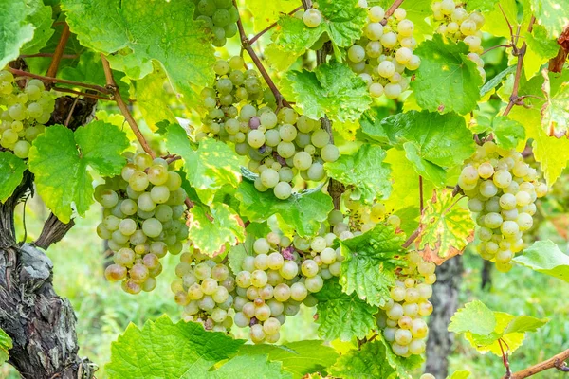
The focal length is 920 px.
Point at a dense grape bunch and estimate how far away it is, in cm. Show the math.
Position in the image: (265, 131)
Opposite edges: (215, 85), (321, 180)
Apparent size = sqrt((321 - 215)^2 + (180 - 85)^2) = 142 px
Actual size ≈ 11.5 cm
Distance = focal length * actual size / apparent size = 920 * 11.5 / 142 = 74.5 cm
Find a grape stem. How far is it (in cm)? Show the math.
Position in the image: (123, 106)
Opposite edges: (100, 54), (153, 158)
Apparent size = sqrt((153 - 100)^2 + (158 - 54)^2) = 117 px
Actual size ≈ 9.4 cm
Distance = focal length * actual size / apparent size = 920 * 9.4 / 117 = 73.9 cm
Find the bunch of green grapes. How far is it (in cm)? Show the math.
Position in the image: (141, 220)
Opposite edges: (134, 293), (148, 154)
Apparent size = sqrt((148 - 134)^2 + (293 - 154)^2) = 140 px
Actual size ≈ 11.0 cm
Distance = focal length * actual size / apparent size = 920 * 11.0 / 140 = 72.3 cm
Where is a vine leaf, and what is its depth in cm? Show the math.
Position in the image: (424, 139)
Opposite edges: (363, 121), (471, 153)
Apparent size = sqrt((471 - 363)^2 + (153 - 121)^2) = 113 px
Actual size ≈ 9.2 cm
Distance = focal length * actual size / apparent size = 920 * 9.2 / 113 = 74.9 cm
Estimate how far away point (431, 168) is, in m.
0.75
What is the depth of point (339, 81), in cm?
72.6
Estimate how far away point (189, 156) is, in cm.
68.9
